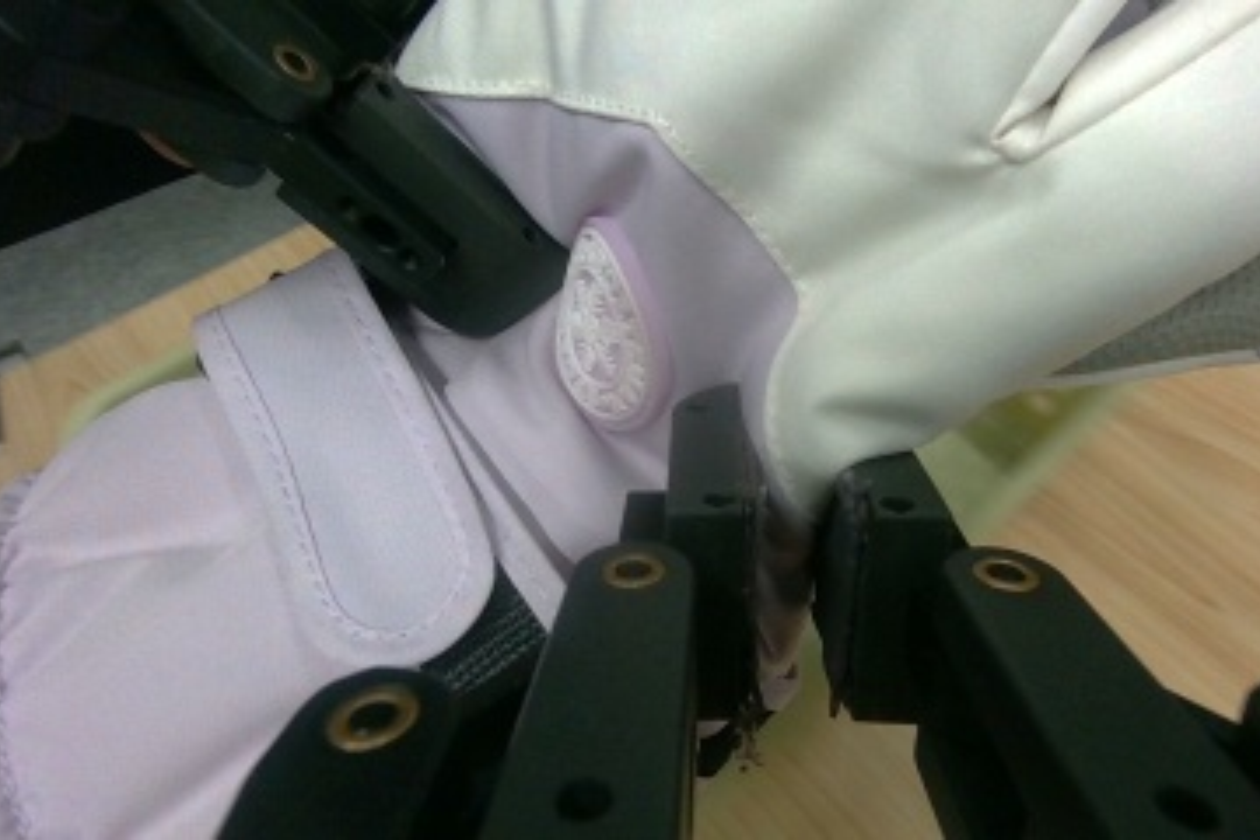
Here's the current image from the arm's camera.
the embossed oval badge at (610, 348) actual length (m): 0.029
